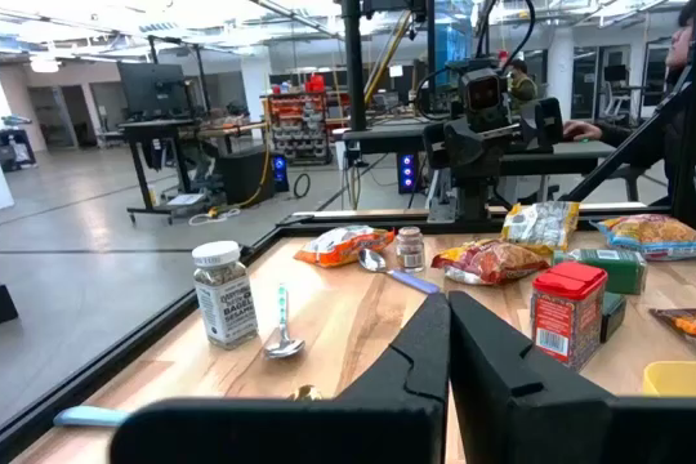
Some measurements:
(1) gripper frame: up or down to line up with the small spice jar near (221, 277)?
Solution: down
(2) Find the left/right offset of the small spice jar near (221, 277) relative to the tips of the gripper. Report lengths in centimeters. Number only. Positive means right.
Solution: -20.3
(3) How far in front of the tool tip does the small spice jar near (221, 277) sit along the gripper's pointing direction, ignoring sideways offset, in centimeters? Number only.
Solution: 29.0
